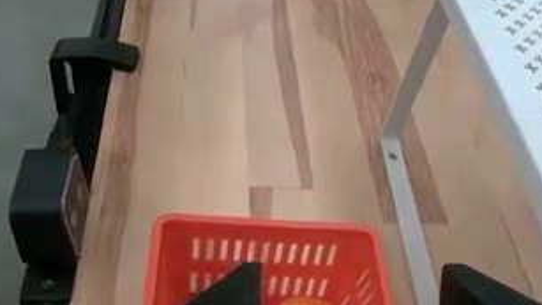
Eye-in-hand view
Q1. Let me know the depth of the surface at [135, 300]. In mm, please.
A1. Approximately 310 mm.

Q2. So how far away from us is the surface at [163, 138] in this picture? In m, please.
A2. Approximately 0.399 m.

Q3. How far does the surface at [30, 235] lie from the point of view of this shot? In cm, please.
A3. Approximately 28.8 cm.

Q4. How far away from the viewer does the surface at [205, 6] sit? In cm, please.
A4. Approximately 52.0 cm.

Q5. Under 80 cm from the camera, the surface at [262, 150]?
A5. Yes.

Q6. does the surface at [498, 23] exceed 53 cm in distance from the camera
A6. No.

